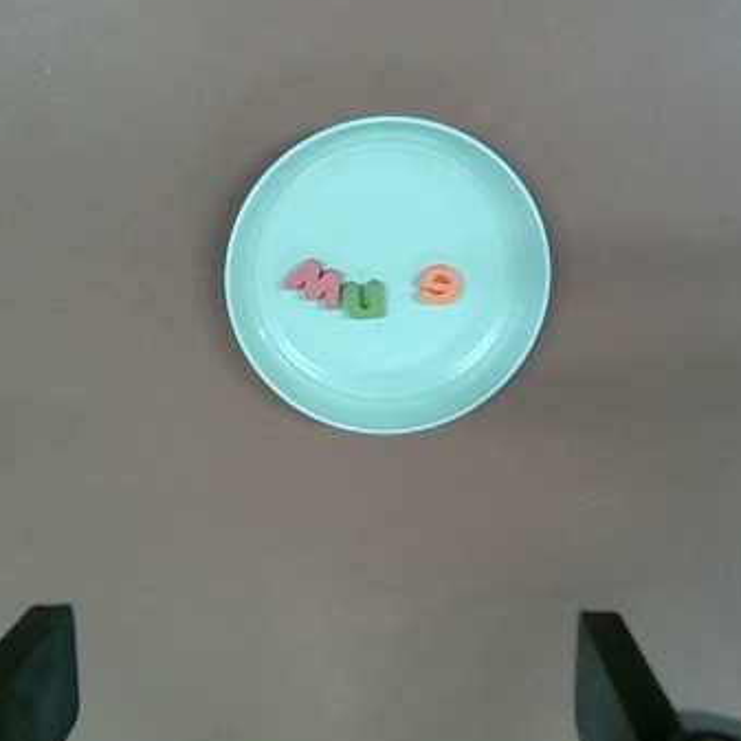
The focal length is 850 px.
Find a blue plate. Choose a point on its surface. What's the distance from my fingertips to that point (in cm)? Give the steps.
Where the fingertips would meet: at (334, 629), depth ≈ 16.4 cm
Blue plate: at (392, 196), depth ≈ 52.3 cm
Forward = object depth - fingertip depth = 52.3 - 16.4 = 35.9 cm
Right of the fingertips ≈ 1.2 cm
Down from the fingertips ≈ -13.5 cm
Straight-line distance = sqrt(forward^2 + right^2 + down^2) = sqrt(35.9^2 + 1.2^2 + (-13.5)^2) = 38.4 cm
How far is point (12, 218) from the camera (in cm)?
51.7
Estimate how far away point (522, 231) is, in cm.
52.3
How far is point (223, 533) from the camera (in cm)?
58.5
